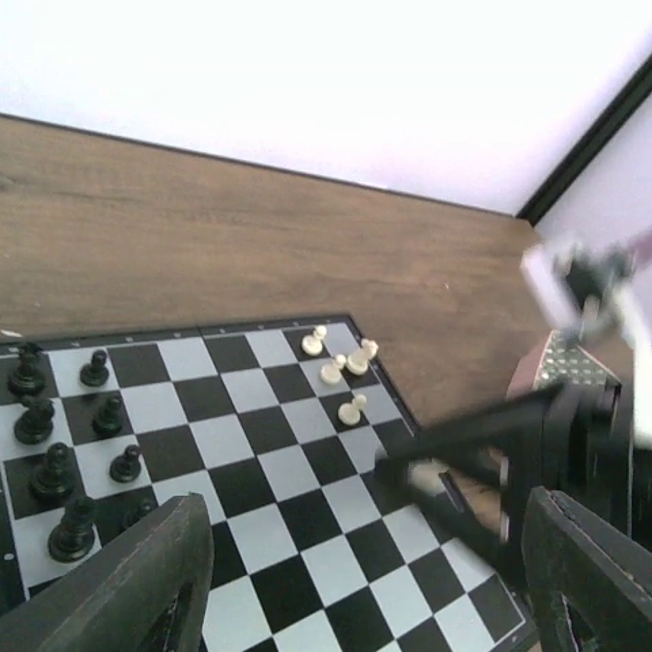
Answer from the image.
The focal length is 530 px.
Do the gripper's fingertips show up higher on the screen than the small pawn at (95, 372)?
No.
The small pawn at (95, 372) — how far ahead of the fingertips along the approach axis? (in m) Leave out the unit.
0.196
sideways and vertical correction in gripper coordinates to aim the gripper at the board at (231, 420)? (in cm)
left 8.5; down 12.1
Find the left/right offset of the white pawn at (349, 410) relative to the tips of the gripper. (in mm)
left 12
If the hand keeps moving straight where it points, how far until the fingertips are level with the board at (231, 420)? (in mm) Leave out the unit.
209
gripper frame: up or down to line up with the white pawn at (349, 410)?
down
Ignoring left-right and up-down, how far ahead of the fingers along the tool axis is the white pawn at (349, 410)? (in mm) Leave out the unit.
251
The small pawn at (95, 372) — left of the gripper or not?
Yes.
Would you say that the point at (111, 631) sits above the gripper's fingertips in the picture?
No.
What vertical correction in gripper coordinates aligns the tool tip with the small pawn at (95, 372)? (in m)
down 0.079
